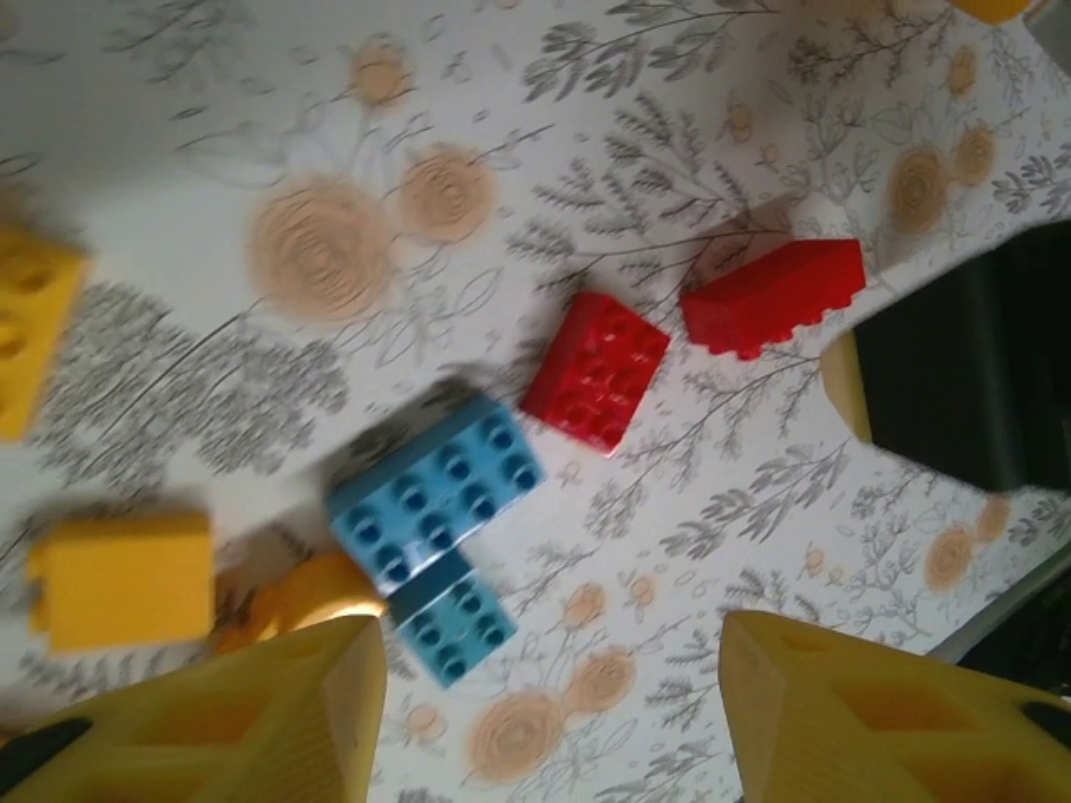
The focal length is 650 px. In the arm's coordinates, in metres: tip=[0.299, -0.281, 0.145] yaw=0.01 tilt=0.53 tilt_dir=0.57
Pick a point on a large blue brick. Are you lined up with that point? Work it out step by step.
Large blue brick: pixel (439, 491)
Going straight down, the gripper lands at: (370, 446)
Error right in the picture ~ 0.017 m
Error up in the picture ~ -0.011 m
Picture right, in the arm's axes = (cos(yaw), sin(yaw)) = (cos(0.01), sin(0.01)) = (1.000, 0.010)
Picture up, in the arm's axes = (-sin(yaw), cos(yaw)) = (-0.010, 1.000)
Move = error right * picture right + error up * picture up = 0.017 * (1.000, 0.010) + (-0.011) * (-0.010, 1.000) = (0.017, -0.011) m
Target = tip + move = (0.299, -0.281) + (0.017, -0.011) = (0.316, -0.292) m
Length of the move = sqrt(0.017**2 + (-0.011)**2) = 0.02025 m
Lined up (within 0.02 m)? 0.02025 >= 0.02, so no
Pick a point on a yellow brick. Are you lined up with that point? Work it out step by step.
Yellow brick: pixel (121, 577)
Going straight down, the gripper lands at: (370, 446)
Error right in the picture ~ -0.069 m
Error up in the picture ~ -0.024 m
Picture right, in the arm's axes = (cos(yaw), sin(yaw)) = (cos(0.01), sin(0.01)) = (1.000, 0.010)
Picture up, in the arm's axes = (-sin(yaw), cos(yaw)) = (-0.010, 1.000)
Move = error right * picture right + error up * picture up = -0.069 * (1.000, 0.010) + (-0.024) * (-0.010, 1.000) = (-0.069, -0.025) m
Target = tip + move = (0.299, -0.281) + (-0.069, -0.025) = (0.230, -0.306) m
Length of the move = sqrt((-0.069)**2 + (-0.025)**2) = 0.073 m
Lined up (within 0.02 m)? 0.073 >= 0.02, so no
